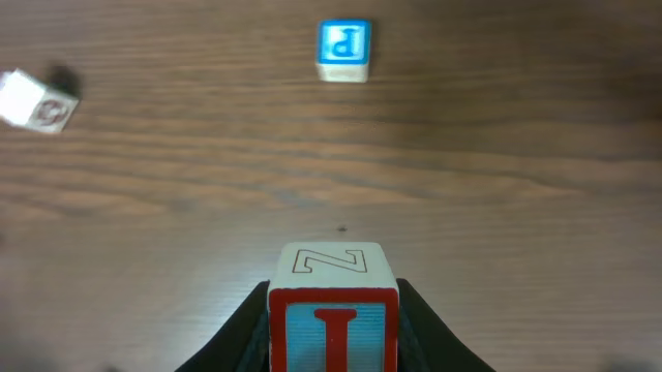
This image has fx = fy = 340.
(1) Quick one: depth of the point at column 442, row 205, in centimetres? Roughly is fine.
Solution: I'd say 23 centimetres.
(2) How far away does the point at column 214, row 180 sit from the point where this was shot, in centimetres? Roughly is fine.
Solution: Somewhere near 25 centimetres.
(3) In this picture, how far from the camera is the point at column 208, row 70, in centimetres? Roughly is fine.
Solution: Looks like 25 centimetres.
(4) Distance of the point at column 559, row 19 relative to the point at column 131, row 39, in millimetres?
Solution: About 314 millimetres apart.
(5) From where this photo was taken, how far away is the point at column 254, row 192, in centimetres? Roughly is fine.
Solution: 24 centimetres or so.
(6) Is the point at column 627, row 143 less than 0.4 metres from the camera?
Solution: yes
